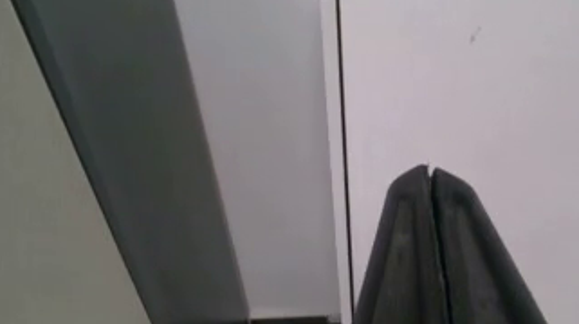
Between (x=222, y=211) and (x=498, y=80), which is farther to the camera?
(x=222, y=211)

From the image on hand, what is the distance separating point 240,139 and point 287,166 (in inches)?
2.50

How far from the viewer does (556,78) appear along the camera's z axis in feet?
1.125

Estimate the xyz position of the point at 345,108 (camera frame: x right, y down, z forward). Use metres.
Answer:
(0.036, -0.032, 0.364)

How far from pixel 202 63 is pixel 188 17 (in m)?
0.051

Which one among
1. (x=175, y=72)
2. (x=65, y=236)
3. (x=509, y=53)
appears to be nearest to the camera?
(x=509, y=53)

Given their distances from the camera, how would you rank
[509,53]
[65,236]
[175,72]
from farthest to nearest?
[175,72] > [65,236] > [509,53]

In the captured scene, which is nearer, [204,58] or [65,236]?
[65,236]

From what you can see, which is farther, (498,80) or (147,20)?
(147,20)

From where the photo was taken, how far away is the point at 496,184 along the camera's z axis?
397 mm

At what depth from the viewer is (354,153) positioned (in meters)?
0.384

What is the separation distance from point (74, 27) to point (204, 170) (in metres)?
0.308

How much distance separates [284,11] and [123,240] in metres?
0.271

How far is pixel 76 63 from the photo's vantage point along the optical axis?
39.5 cm

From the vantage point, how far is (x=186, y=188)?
0.614 meters

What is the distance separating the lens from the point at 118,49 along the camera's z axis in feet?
1.511

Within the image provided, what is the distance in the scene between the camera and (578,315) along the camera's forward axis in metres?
0.491

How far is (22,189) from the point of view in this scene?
0.435 meters

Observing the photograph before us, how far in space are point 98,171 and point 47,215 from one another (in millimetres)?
60

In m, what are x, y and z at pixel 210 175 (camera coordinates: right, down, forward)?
(-0.088, 0.017, 0.713)

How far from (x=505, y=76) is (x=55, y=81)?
0.877 ft

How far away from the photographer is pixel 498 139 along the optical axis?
37.3cm

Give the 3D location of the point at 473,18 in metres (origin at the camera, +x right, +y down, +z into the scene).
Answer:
(0.103, -0.080, 0.324)
